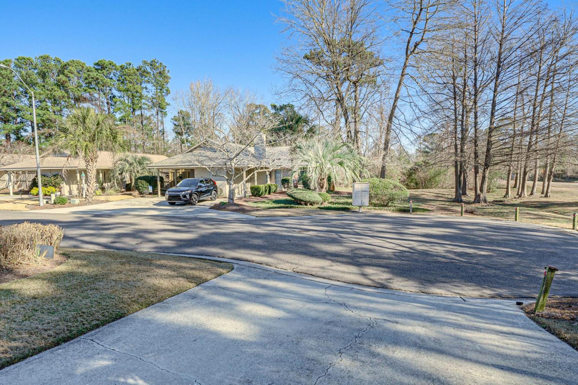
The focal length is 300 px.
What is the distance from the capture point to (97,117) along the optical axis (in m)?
21.3

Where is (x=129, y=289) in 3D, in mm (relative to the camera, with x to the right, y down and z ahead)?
(-2700, 1642, 5016)

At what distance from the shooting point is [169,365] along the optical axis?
3102mm

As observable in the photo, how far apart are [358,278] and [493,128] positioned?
817 inches

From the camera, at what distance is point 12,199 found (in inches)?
962

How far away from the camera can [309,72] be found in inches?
1030

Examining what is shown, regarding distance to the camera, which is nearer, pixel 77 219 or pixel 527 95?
pixel 77 219

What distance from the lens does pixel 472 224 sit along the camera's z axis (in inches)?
529

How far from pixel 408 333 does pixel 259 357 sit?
199 centimetres

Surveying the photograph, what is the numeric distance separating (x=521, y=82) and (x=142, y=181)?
30.5 meters

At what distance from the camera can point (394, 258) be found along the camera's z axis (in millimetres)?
7871

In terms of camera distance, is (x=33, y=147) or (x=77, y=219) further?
(x=33, y=147)

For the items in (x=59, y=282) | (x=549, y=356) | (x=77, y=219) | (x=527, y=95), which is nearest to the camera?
(x=549, y=356)

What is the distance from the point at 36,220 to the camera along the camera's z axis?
13.1 m

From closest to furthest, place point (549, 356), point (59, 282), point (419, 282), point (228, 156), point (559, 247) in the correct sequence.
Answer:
1. point (549, 356)
2. point (59, 282)
3. point (419, 282)
4. point (559, 247)
5. point (228, 156)

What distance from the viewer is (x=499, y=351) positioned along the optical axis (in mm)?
3467

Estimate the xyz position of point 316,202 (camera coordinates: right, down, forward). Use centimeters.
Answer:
(181, 62, 1927)

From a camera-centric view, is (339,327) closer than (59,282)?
Yes

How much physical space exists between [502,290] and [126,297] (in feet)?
22.7

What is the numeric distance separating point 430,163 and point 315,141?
13.3 m

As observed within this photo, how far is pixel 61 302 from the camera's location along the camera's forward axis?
4.36m

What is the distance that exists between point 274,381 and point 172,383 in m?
0.97

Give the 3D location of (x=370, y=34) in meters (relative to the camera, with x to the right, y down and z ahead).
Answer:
(6.85, -13.38, 25.06)
